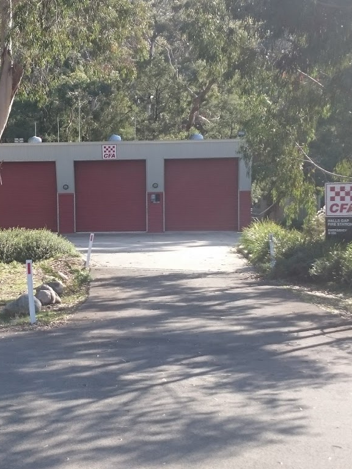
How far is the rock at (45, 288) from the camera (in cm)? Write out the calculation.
Edges: (35, 289), (52, 288)
Physical size ≈ 35.4 cm
Apparent size = √((52 − 35)² + (289 − 288)²) = 17 px
Focal length ≈ 760 px
Distance from the camera = focal length × physical size ÷ apparent size = 760 × 35.4 ÷ 17 = 1582.6 cm
